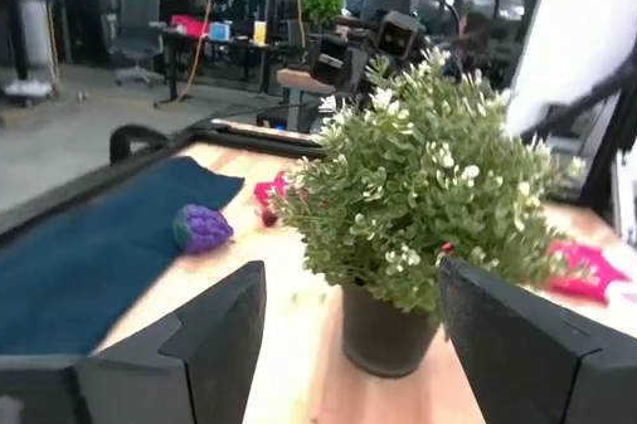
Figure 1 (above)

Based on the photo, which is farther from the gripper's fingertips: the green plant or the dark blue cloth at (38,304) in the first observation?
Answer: dark blue cloth
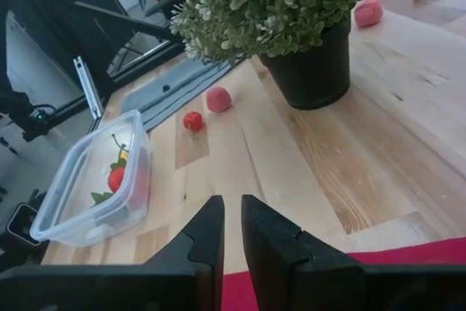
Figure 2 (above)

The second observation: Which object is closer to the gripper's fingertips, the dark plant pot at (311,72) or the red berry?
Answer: dark plant pot
